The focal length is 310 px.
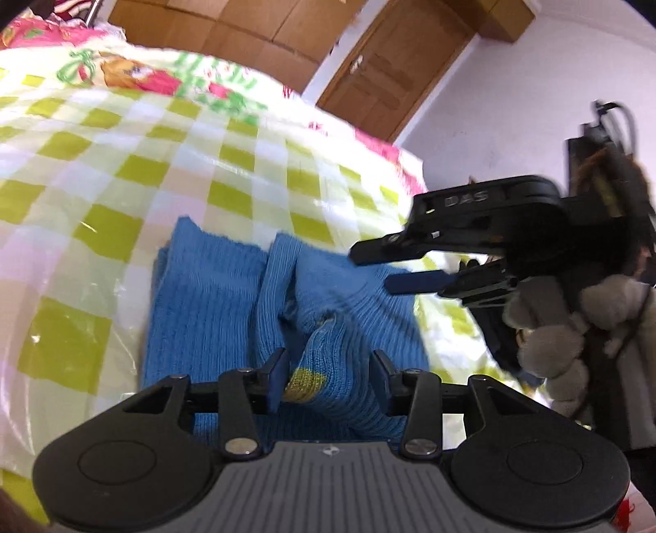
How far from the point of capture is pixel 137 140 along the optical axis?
0.300m

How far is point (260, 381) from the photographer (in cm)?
10.0

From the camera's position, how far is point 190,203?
283mm

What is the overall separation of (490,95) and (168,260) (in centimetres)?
282.7

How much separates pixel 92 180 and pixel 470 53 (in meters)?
3.430

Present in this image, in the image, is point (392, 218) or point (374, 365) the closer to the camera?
point (374, 365)

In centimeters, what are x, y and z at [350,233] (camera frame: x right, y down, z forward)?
(2.8, -7.4, 43.5)

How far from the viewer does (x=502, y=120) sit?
187.7cm

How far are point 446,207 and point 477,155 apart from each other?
2428 millimetres

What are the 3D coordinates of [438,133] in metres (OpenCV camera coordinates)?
(1.004, -1.419, 2.476)

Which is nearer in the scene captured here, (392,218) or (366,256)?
(366,256)

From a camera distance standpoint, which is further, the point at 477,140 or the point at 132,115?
the point at 477,140

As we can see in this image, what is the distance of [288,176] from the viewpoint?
448 mm

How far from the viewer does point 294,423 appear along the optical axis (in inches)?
6.58

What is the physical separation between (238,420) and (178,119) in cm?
48.1

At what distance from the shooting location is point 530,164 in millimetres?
1643

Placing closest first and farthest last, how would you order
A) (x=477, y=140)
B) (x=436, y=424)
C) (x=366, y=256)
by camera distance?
(x=436, y=424)
(x=366, y=256)
(x=477, y=140)

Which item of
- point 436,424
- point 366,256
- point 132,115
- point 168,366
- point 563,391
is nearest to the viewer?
point 436,424

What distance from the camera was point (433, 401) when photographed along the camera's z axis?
80 mm

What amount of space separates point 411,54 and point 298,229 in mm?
2948

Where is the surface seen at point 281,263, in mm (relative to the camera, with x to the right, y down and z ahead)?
(-43, -19, 263)

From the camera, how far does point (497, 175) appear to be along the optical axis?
1.870 meters

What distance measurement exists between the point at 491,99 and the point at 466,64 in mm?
696
